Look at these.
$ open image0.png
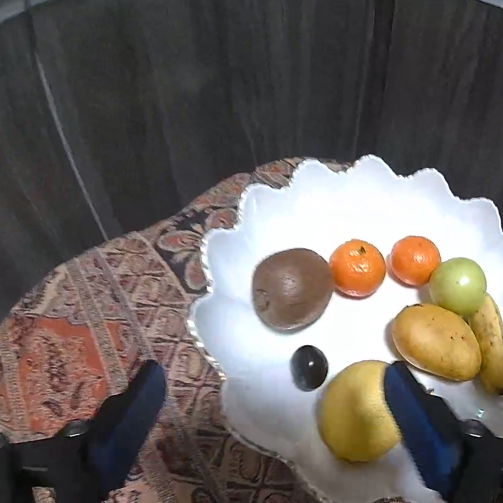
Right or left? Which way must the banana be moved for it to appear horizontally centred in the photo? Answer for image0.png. Left
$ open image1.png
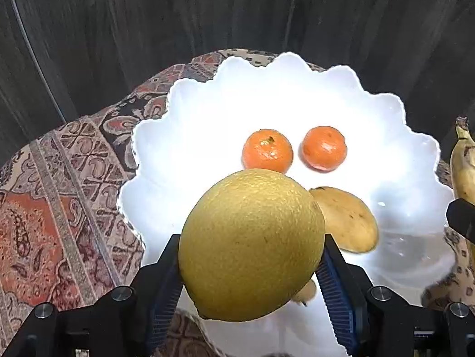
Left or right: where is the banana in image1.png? Right
